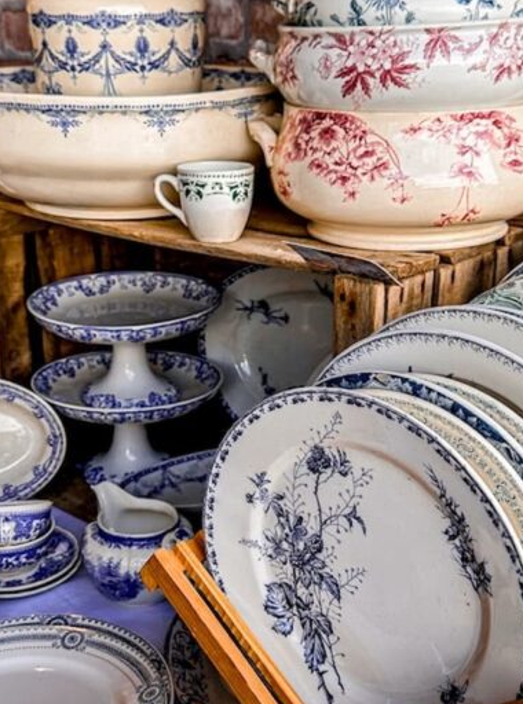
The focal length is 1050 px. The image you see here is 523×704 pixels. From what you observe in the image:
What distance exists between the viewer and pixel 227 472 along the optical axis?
686mm

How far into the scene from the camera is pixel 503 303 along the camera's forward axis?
0.79 m

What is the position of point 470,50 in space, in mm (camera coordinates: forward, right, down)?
(801, 156, -226)

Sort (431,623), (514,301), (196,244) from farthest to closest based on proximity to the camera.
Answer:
(196,244) → (514,301) → (431,623)

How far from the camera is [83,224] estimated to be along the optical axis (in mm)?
1077

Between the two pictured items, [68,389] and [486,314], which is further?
[68,389]

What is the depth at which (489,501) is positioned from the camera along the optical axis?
1.87 feet

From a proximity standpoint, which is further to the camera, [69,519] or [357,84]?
[69,519]

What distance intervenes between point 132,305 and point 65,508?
0.25 m

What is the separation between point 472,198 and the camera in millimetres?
842

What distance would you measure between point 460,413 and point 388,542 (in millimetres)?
93

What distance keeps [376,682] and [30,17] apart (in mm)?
719

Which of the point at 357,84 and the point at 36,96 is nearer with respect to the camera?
the point at 357,84

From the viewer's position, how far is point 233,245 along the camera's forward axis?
0.94m

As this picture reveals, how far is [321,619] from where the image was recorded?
68 centimetres

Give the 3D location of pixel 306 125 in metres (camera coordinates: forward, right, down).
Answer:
(0.87, 0.04, -0.18)

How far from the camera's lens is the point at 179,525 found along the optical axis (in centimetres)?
98

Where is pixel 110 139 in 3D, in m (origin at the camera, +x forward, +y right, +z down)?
(0.97, -0.14, -0.19)

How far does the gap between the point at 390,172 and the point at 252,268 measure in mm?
448

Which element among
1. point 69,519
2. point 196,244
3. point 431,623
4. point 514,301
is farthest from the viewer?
point 69,519

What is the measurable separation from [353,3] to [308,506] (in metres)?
0.40

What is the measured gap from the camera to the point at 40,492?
125 centimetres

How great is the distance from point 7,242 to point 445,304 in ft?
1.87
